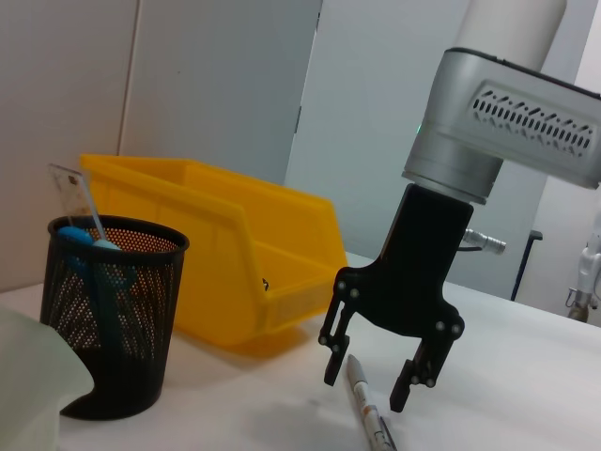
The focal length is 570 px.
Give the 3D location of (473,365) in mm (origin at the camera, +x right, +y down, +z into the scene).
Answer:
(167, 129, 534)

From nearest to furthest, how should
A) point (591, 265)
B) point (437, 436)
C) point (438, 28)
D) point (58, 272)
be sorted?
point (58, 272) < point (437, 436) < point (438, 28) < point (591, 265)

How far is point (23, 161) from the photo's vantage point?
0.470 metres

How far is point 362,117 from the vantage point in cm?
89.0

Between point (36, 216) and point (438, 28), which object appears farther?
point (438, 28)

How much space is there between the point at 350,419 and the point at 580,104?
245mm

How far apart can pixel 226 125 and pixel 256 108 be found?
7.3 cm

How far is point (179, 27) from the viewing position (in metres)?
0.597

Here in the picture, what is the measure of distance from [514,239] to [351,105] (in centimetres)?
32.5

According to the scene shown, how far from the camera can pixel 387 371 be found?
0.485m

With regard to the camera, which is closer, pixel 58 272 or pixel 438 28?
pixel 58 272

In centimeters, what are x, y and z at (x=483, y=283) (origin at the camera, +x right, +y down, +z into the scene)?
(29.7, 8.8, 90.4)

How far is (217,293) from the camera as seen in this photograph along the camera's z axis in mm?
445

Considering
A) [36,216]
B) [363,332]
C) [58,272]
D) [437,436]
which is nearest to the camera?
[58,272]

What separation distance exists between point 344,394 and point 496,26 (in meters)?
0.272

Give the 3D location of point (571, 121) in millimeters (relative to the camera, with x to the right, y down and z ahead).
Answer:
(139, -53, 289)

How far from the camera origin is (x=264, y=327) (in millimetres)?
430

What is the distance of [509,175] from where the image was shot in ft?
2.874

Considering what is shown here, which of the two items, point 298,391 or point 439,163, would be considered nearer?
point 439,163

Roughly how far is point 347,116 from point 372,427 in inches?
23.76

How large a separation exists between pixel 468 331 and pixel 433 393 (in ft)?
0.600

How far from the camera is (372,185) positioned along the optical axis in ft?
2.962

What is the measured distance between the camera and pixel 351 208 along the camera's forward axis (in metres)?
0.914
